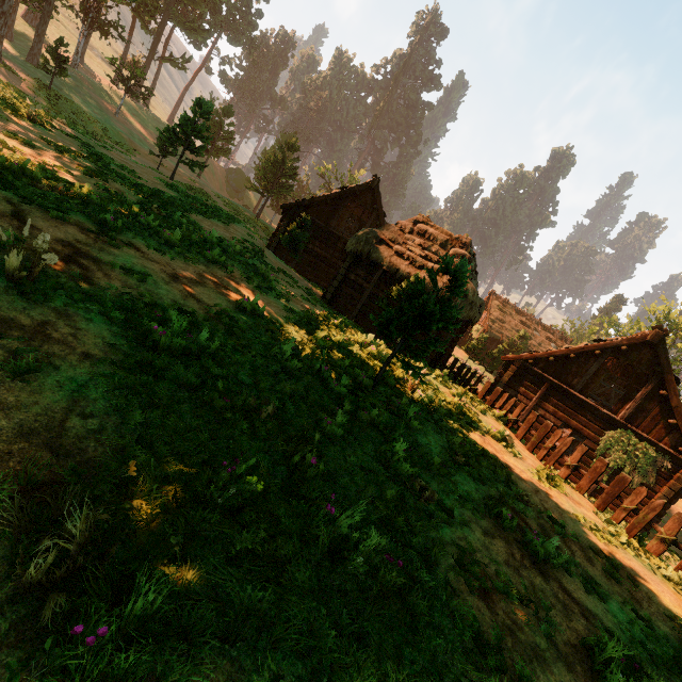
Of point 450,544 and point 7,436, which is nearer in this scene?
point 7,436

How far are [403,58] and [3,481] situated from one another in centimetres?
9927

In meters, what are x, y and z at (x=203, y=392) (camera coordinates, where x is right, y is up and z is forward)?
(-1.77, -0.66, 4.38)

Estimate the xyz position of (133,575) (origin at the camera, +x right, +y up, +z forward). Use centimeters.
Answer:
(-137, -155, 225)

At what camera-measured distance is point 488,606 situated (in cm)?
384

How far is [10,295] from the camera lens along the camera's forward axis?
3953 millimetres

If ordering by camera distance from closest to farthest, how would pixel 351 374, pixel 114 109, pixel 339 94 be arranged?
pixel 351 374 < pixel 114 109 < pixel 339 94

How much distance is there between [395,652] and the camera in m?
2.78

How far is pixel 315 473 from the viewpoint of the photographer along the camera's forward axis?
166 inches

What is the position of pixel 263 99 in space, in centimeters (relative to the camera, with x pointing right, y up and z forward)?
(-1660, 5185, 7325)

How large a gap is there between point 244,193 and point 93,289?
5960cm

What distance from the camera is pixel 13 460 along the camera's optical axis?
8.02 feet

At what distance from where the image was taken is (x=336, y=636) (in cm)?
262

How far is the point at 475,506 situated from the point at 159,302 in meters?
6.57

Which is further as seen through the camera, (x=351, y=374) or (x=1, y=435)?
(x=351, y=374)

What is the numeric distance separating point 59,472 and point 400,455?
13.5 feet

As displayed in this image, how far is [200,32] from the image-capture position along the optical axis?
145 ft

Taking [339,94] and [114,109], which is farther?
[339,94]

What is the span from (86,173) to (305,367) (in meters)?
10.4

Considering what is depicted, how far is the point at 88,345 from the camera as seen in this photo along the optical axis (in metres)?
4.00

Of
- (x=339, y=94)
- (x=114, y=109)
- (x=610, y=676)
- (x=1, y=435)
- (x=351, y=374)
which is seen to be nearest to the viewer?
(x=1, y=435)

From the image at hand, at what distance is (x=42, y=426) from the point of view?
9.20 feet

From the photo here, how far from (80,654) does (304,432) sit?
294 centimetres
